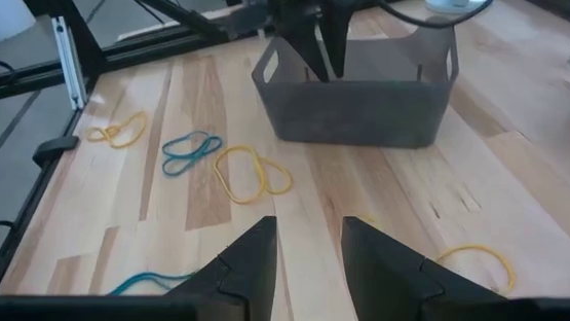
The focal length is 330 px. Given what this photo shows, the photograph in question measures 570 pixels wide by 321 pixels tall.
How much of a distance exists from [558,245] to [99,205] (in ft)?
1.41

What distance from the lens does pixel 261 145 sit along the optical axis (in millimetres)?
393

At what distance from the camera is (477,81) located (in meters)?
0.41

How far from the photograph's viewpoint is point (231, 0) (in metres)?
0.78

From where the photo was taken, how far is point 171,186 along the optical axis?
1.205 ft

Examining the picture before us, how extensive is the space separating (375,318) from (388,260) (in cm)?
1.6

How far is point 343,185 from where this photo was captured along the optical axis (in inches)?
12.95

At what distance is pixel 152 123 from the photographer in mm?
463

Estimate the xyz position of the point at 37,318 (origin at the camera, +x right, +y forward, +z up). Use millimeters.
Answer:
(-27, 35, -17)

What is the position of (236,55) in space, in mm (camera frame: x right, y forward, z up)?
(-82, 571, 178)

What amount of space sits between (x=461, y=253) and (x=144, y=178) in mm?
331

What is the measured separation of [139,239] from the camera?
322 mm

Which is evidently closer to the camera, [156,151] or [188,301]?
[188,301]

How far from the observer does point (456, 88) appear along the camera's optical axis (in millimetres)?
408

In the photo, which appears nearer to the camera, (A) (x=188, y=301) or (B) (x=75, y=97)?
(A) (x=188, y=301)

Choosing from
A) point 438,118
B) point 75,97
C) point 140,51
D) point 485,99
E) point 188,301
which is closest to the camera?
point 188,301

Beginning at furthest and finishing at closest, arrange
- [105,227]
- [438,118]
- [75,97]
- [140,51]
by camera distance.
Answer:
[140,51] > [75,97] > [105,227] > [438,118]

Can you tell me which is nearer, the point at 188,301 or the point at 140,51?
the point at 188,301

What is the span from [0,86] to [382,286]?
790mm

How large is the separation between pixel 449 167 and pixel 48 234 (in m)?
0.42

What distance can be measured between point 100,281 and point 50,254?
3.01 inches

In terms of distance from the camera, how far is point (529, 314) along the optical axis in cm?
3.7

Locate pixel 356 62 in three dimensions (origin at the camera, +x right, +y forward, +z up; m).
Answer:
(0.091, 0.427, 0.123)
